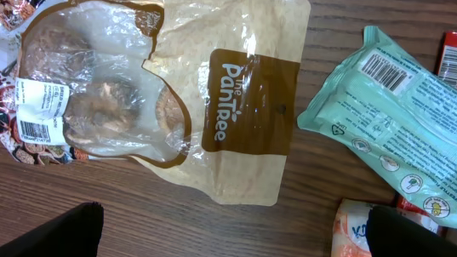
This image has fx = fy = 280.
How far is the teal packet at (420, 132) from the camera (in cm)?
16.3
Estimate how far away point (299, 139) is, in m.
0.207
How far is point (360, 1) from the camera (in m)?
0.187
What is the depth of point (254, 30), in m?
0.183
